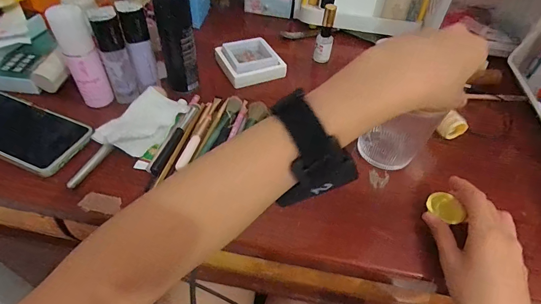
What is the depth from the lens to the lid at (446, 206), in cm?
34.9
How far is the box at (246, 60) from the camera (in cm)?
50.8
